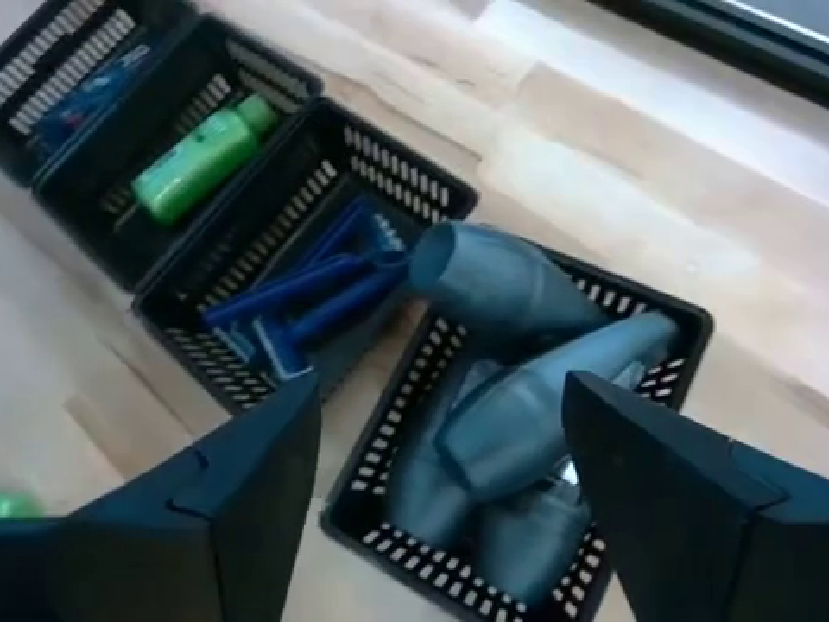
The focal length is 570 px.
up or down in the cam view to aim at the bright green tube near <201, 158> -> Up
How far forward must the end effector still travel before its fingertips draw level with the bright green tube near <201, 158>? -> About 26 cm
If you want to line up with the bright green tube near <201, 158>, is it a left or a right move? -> Left
